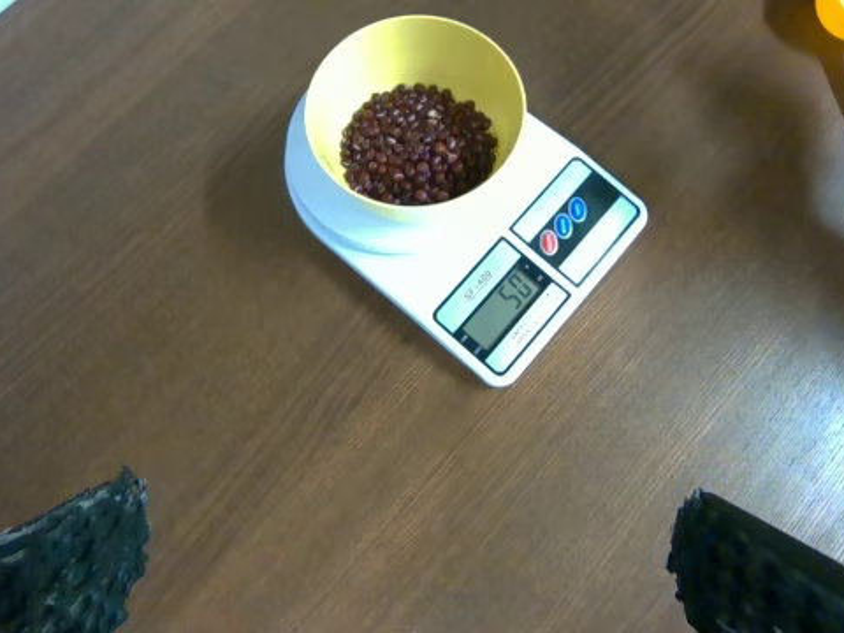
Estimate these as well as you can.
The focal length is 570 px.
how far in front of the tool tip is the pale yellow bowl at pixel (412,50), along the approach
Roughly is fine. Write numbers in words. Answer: Thirty centimetres
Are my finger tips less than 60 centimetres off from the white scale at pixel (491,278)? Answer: Yes
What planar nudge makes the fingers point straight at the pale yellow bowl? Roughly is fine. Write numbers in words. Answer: Zero centimetres left / seven centimetres up
